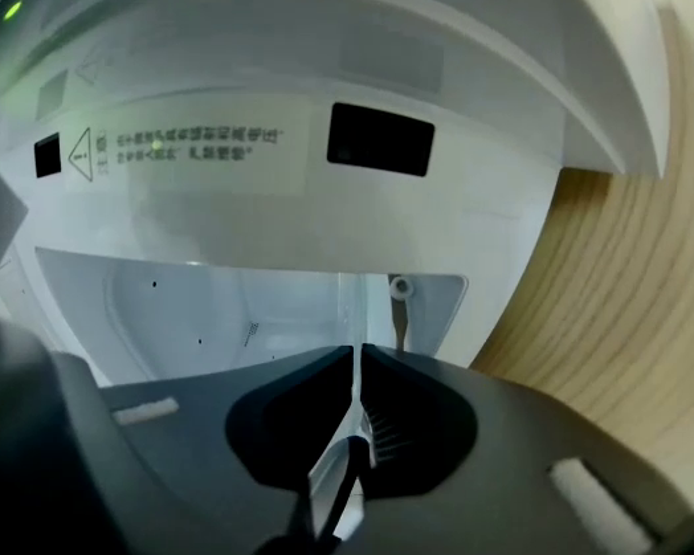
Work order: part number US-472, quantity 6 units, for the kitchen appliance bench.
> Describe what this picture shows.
A dark gripper with black fingertips is in front of a white appliance with an open cavity and a Chinese warning label, with a light wood-grain surface to the right.
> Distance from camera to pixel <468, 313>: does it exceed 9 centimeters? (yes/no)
no
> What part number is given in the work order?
The part number is US-472.
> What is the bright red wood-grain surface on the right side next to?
The wood-grain surface is light tan, not bright red, and it is next to the white appliance.
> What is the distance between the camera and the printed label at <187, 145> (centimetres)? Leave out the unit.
2.9
